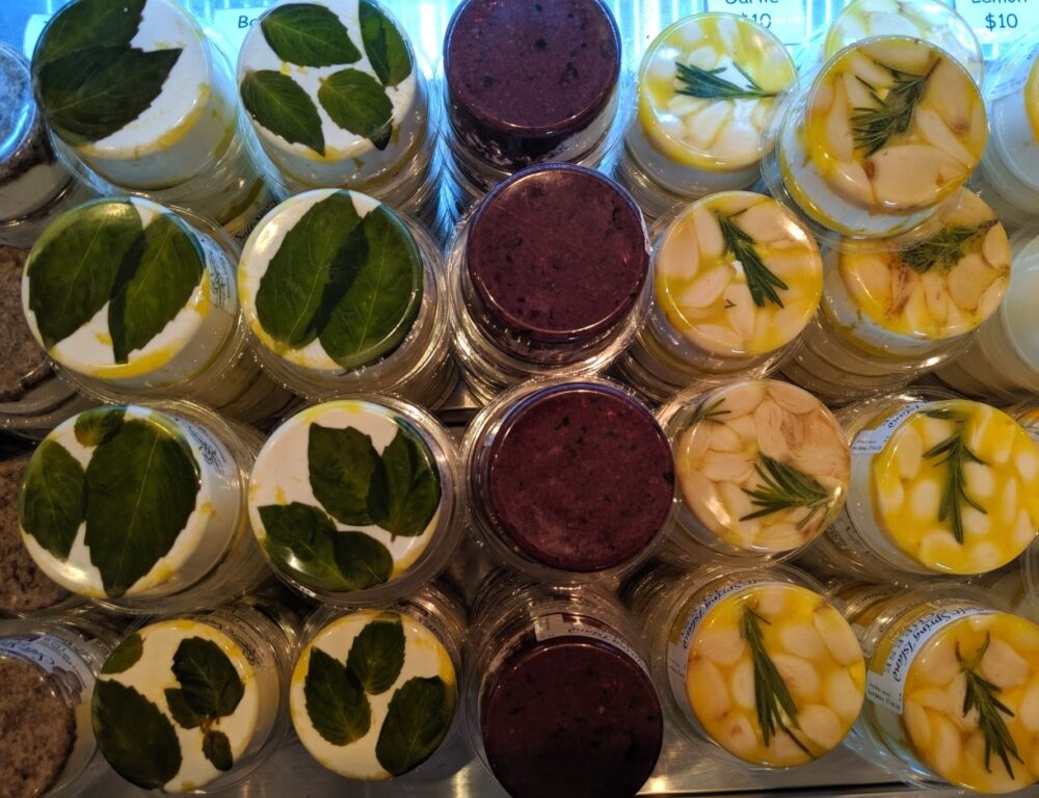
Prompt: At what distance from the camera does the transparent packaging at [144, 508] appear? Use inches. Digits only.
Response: 12.1

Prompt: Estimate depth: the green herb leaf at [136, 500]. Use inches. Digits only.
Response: 12.1

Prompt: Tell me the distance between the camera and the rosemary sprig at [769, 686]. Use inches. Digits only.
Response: 12.8

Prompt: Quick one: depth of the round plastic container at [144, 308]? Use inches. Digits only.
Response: 12.3

